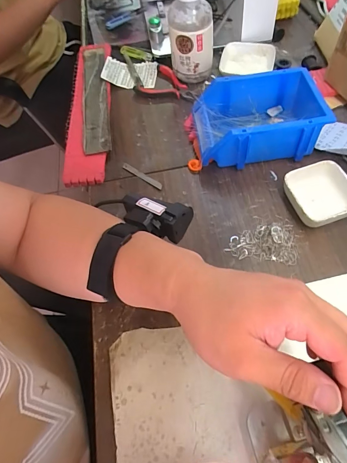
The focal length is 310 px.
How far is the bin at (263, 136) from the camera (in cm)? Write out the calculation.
Opposite edges: (195, 131), (333, 112)
True size parallel to the image plane ≈ 20.9 cm
Size in the image = sqrt((333 - 195)^2 + (131 - 112)^2) = 139 px
Distance from the camera = focal length * true size / size in the image = 310 * 20.9 / 139 = 46.6 cm
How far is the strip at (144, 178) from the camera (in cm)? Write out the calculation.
Opposite edges: (122, 164), (162, 188)
True size parallel to the image plane ≈ 7.0 cm
Size in the image = sqrt((162 - 122)^2 + (188 - 164)^2) = 47 px
Distance from the camera = focal length * true size / size in the image = 310 * 7.0 / 47 = 46.2 cm
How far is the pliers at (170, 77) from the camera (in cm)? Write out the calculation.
Opposite edges: (134, 88), (195, 96)
True size parallel to the image plane ≈ 11.7 cm
Size in the image = sqrt((195 - 134)^2 + (96 - 88)^2) = 62 px
Distance from the camera = focal length * true size / size in the image = 310 * 11.7 / 62 = 58.5 cm
